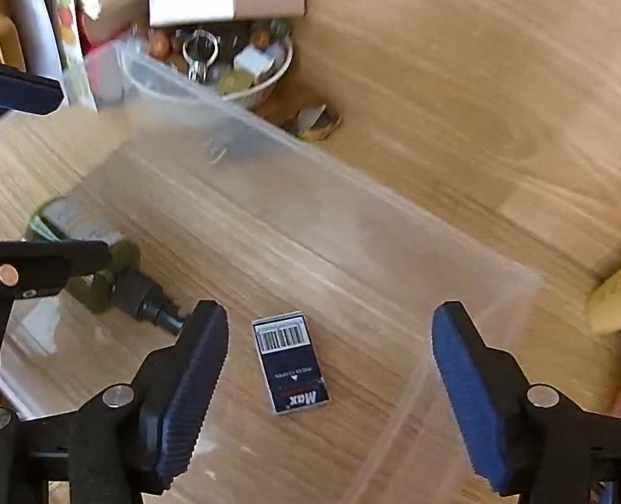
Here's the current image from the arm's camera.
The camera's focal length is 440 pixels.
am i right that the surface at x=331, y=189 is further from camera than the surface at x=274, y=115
No.

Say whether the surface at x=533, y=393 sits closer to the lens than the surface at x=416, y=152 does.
Yes.

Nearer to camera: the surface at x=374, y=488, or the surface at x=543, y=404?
The surface at x=543, y=404.

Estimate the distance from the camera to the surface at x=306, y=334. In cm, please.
Roughly 21.2 centimeters.

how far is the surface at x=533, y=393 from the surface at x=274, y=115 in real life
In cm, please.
Roughly 25.0 centimeters.

